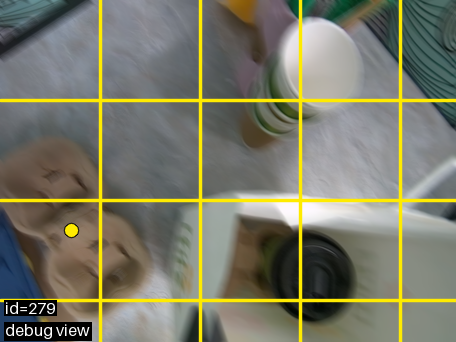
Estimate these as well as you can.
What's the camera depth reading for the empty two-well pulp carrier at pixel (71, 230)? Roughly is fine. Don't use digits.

Twenty-six centimetres.

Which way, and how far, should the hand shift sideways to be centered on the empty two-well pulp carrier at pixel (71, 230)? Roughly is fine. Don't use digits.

Fifteen centimetres left.

